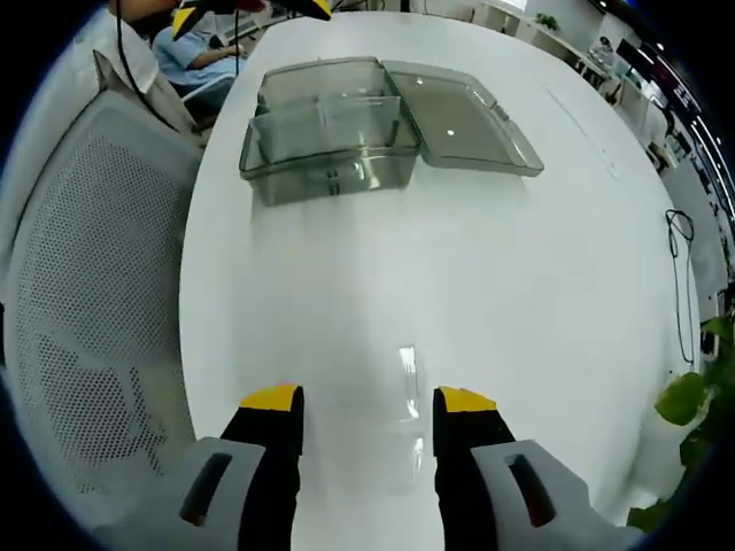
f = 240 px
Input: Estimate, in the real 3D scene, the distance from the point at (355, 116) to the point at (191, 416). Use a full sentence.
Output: The point at (191, 416) lies at a distance from the point at (355, 116) of about 10.2 inches.
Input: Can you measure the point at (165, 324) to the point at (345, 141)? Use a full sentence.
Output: A straight line from the point at (165, 324) to the point at (345, 141) would be 8.6 inches long.
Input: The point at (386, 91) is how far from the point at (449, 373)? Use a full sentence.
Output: The distance separating the point at (449, 373) and the point at (386, 91) is roughly 9.3 inches.
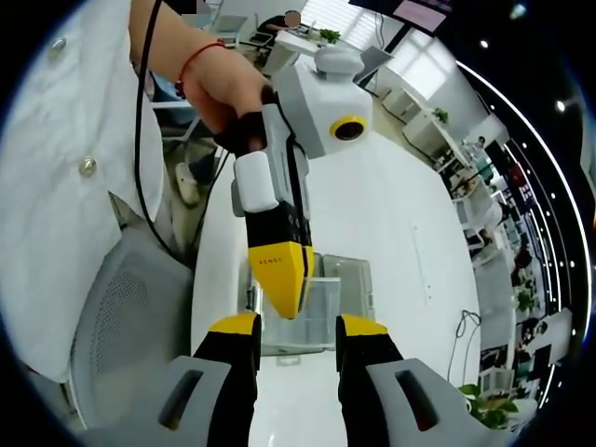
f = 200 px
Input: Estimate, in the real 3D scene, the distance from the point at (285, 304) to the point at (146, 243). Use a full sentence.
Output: The point at (146, 243) lies at a distance from the point at (285, 304) of about 6.6 inches.
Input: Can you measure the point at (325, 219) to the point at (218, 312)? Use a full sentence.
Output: A straight line from the point at (325, 219) to the point at (218, 312) would be 11.1 inches long.
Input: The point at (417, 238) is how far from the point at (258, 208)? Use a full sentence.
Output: The distance separating the point at (258, 208) and the point at (417, 238) is roughly 24.1 inches.
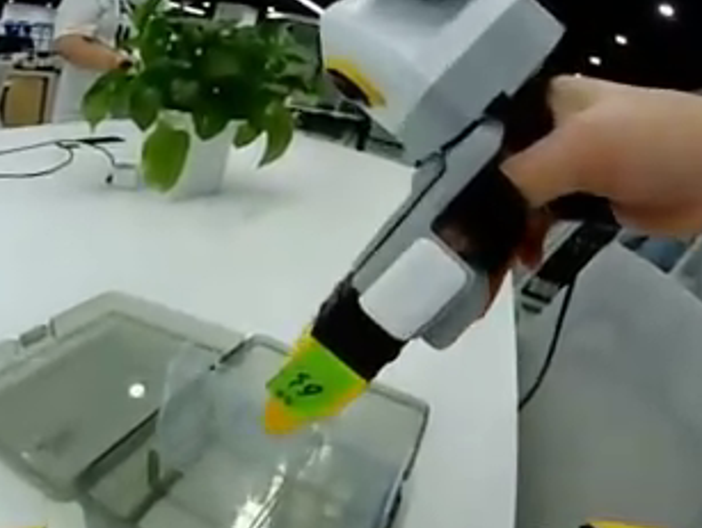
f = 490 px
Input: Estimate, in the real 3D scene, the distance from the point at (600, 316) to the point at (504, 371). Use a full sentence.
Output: The point at (504, 371) lies at a distance from the point at (600, 316) of about 4.4 inches.
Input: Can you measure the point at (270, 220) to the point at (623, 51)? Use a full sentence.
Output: A straight line from the point at (270, 220) to the point at (623, 51) would be 202.9 inches long.
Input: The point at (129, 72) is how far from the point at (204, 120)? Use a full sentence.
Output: The distance separating the point at (204, 120) and the point at (129, 72) is roughly 6.0 inches.
